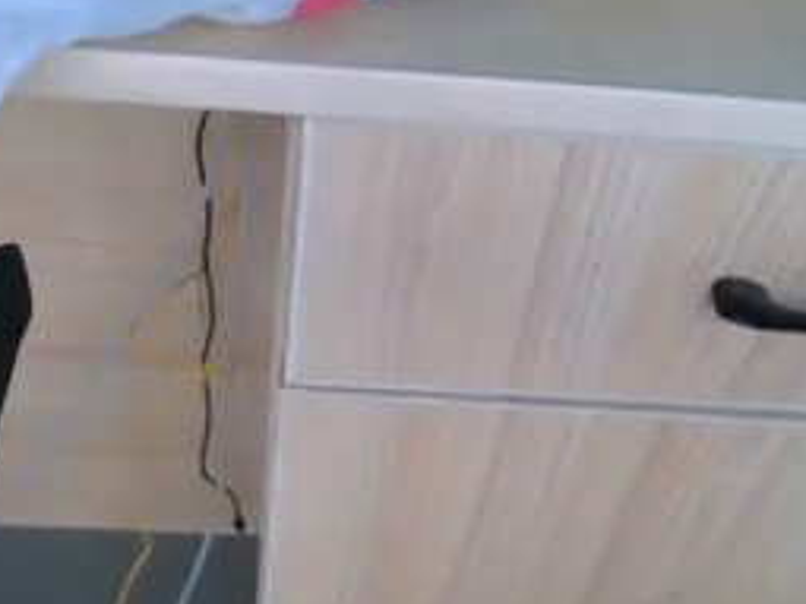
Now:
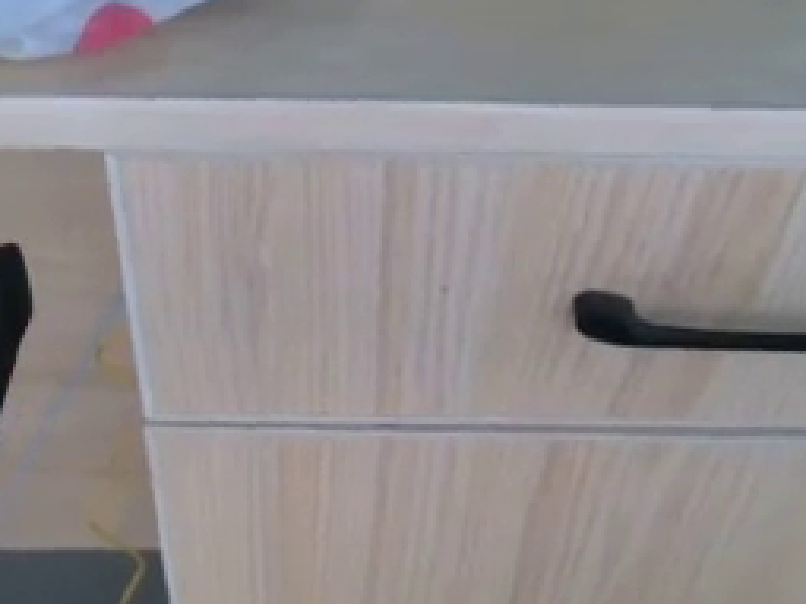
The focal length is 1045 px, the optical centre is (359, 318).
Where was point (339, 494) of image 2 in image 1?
[454, 464]
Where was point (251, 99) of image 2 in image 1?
[455, 75]
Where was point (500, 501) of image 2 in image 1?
[604, 476]
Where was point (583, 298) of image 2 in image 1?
[721, 283]
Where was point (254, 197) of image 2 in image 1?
[436, 170]
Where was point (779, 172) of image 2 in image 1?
out of view
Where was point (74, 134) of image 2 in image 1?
[283, 99]
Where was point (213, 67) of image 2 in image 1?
[411, 44]
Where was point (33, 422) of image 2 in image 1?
[50, 398]
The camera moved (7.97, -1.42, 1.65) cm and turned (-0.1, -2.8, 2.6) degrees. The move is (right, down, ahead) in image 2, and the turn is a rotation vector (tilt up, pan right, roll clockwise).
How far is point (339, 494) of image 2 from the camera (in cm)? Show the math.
Same point in image 1: (454, 464)
Lens distortion: small
With the camera's turn undone = (454, 464) rotated by (0.1, 2.8, -2.6) degrees = (512, 457)
Shift in x = 512 - 339 = 173 px
Pixels from centre = 512 - 359 = 153 px
Depth = (focal length * move right - pixels from centre * move ahead) / shift = (1045 * 7.97 - 153 * 1.65) / 173 = (8328.65 - 252.45) / 173 = 8076.2 / 173 = 46.7 cm
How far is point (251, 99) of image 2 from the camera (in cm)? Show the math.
Same point in image 1: (455, 75)
Lens distortion: small
With the camera's turn undone = (455, 75) rotated by (0.1, 2.8, -2.6) degrees = (496, 66)
Shift in x = 496 - 251 = 245 px
Pixels from centre = 496 - 359 = 137 px
Depth = (focal length * move right - pixels from centre * move ahead) / shift = (1045 * 7.97 - 137 * 1.65) / 245 = (8328.65 - 226.05) / 245 = 8102.6 / 245 = 33.1 cm
